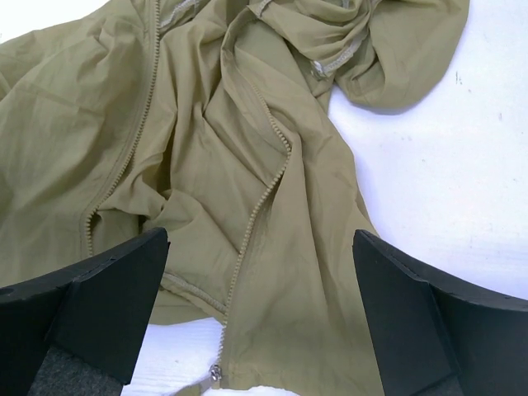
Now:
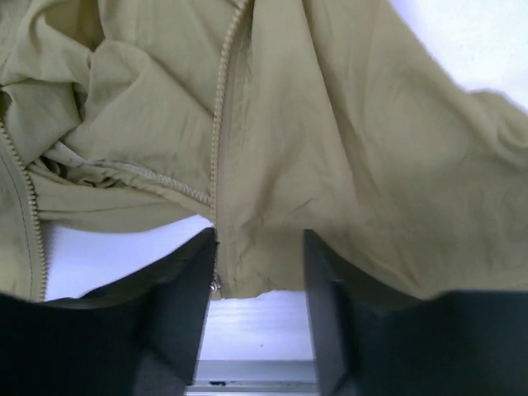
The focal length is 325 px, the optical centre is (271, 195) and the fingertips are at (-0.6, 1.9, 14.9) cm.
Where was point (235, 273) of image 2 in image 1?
[234, 368]
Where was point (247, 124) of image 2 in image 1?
[260, 261]
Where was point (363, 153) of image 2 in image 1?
[335, 293]
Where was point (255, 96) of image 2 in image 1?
[268, 244]
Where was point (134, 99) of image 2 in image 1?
[186, 233]
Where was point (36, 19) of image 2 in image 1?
[137, 177]
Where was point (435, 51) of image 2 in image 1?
[386, 230]
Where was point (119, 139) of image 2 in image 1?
[169, 257]
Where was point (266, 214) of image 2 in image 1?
[264, 326]
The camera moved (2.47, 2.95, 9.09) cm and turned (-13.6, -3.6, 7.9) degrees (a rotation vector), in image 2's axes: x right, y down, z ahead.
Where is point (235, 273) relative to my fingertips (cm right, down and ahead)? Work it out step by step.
In image 1: (234, 368)
Lens distortion: small
With the camera's turn undone = (234, 368) rotated by (13.6, 3.6, -7.9) degrees = (274, 280)
Shift in x = 274 − 235 = 39 px
Pixels from centre = 274 − 271 = 3 px
Depth = (focal length × move right − pixels from centre × move ahead) / shift = (325 × 2.47 − 3 × 9.09) / 39 = (802.75 − 27.27) / 39 = 775.48 / 39 = 19.9 cm
Right of the camera = (x − centre x) × depth / focal length = (235 − 271) × 19.9 / 325 = -2.2 cm
Down from the camera = (y − centre y) × depth / focal length = (273 − 195) × 19.9 / 325 = 4.8 cm
From the fingertips = (right, down, depth) − fingertips = (-2.2, 4.8, 19.9) − (-0.6, 1.9, 14.9) = (-1.6, 2.9, 5.0) cm
Would the fingertips close on that exact spot? no
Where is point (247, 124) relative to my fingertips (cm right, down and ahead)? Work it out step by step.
In image 1: (260, 261)
Lens distortion: small
With the camera's turn undone = (260, 261) rotated by (13.6, 3.6, -7.9) degrees = (284, 183)
Shift in y = 183 − 124 = 59 px
Pixels from centre = 183 − 195 = -12 px
Depth = (focal length × move down − pixels from centre × move ahead) / shift = (325 × 2.95 − (-12) × 9.09) / 59 = (958.75 − (-109.08)) / 59 = 1067.83 / 59 = 18.1 cm
Right of the camera = (x − centre x) × depth / focal length = (247 − 271) × 18.1 / 325 = -1.3 cm
Down from the camera = (y − centre y) × depth / focal length = (124 − 195) × 18.1 / 325 = -4.0 cm
From the fingertips = (right, down, depth) − fingertips = (-1.3, -4.0, 18.1) − (-0.6, 1.9, 14.9) = (-0.7, -5.9, 3.2) cm
Would the fingertips close on that exact spot? no
